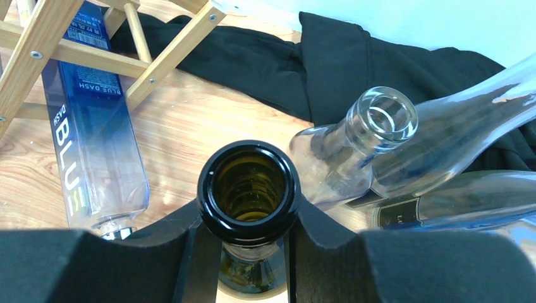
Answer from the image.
Question: If I crop a thin strip at a time from the right side, which of the wine bottle at (x=334, y=151) or the dark bottle at (x=248, y=184) stays in the picture longer? Format: JSON
Answer: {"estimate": "the dark bottle"}

Question: Would sliding the wine bottle at (x=334, y=151) a little rightward in the image bring it nearer to the dark bottle at (x=248, y=184)? Format: JSON
Answer: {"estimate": "no"}

